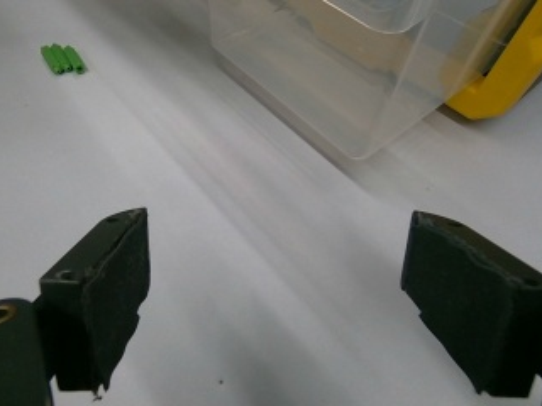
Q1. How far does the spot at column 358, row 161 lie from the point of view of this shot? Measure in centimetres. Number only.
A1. 19.9

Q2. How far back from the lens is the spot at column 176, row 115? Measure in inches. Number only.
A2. 8.1

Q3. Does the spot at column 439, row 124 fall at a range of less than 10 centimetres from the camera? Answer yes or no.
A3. No

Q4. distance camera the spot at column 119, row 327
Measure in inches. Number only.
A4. 2.8

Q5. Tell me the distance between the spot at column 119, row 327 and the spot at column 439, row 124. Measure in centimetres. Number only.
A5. 20.8

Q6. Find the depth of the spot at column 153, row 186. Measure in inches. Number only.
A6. 7.0

